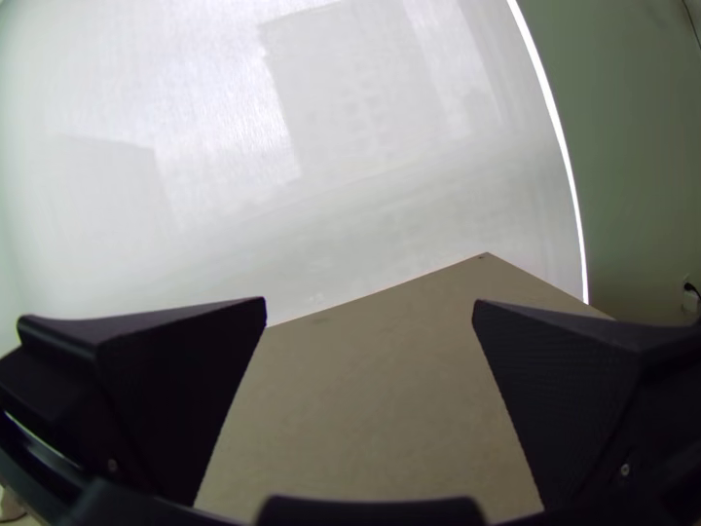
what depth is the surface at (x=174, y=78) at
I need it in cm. 49.9 cm
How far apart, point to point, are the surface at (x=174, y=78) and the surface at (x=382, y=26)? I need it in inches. 16.0 in
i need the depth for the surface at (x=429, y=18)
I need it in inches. 19.7 in
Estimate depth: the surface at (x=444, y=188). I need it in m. 0.583 m
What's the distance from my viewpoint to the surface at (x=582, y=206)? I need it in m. 0.615 m
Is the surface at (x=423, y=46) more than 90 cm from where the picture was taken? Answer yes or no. no
